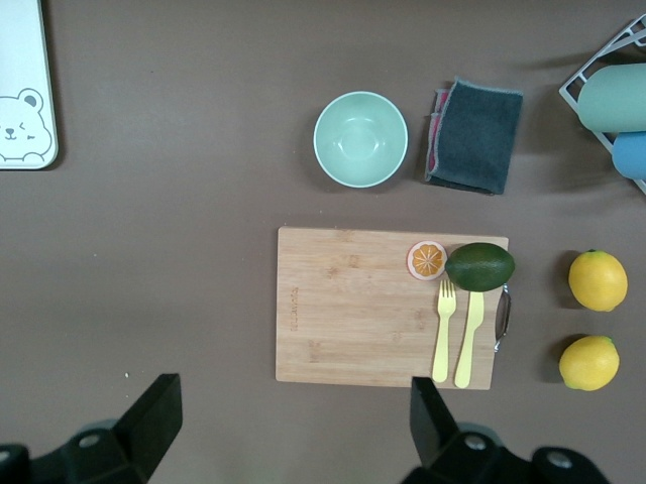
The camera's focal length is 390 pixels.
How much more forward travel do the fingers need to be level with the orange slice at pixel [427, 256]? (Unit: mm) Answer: 393 millimeters
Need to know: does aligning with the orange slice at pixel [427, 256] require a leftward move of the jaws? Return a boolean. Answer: False
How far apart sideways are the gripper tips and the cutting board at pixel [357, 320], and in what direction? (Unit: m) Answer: Right 0.062 meters
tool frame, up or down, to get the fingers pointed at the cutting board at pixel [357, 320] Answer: Down
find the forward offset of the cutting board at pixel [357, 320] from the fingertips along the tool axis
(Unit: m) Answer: 0.405 meters
